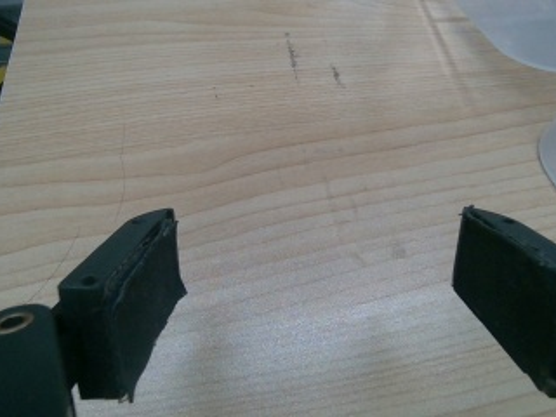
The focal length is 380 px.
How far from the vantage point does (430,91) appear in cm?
20.0

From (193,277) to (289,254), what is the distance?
0.038 m

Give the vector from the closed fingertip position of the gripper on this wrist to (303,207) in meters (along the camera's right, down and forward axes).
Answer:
(0.001, -0.008, 0.049)

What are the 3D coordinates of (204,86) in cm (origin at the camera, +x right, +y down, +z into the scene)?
(-3.9, -6.4, 19.8)

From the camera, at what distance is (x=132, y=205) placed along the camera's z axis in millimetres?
160

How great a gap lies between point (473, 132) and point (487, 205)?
42 millimetres

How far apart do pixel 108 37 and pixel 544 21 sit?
259 millimetres

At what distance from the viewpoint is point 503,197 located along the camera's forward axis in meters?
0.167

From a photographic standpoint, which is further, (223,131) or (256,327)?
(223,131)

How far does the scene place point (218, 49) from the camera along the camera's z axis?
8.35 inches

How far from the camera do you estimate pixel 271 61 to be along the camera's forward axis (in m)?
0.208

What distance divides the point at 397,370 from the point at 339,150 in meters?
0.098

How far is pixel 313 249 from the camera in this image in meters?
0.153

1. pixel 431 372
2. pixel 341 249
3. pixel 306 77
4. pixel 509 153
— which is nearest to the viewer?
pixel 431 372

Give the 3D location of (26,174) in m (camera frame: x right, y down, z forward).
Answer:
(-0.111, -0.015, 0.166)

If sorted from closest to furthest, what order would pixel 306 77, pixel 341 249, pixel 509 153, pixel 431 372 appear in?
pixel 431 372
pixel 341 249
pixel 509 153
pixel 306 77

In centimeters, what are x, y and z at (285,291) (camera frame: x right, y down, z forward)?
(0.3, 3.1, 14.4)

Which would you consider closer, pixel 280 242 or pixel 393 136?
pixel 280 242

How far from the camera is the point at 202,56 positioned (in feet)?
0.685

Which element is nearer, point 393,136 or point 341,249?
point 341,249

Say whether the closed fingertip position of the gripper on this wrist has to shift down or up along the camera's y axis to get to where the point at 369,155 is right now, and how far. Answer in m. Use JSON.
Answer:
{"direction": "up", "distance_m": 0.032}

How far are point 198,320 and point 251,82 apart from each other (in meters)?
0.125

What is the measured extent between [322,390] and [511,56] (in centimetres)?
20.3

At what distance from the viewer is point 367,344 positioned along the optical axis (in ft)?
0.442

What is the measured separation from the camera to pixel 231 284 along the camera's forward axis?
0.145 m

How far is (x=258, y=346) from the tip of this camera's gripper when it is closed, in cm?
4.9

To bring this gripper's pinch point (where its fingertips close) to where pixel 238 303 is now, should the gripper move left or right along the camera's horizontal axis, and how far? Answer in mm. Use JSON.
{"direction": "left", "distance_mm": 24}
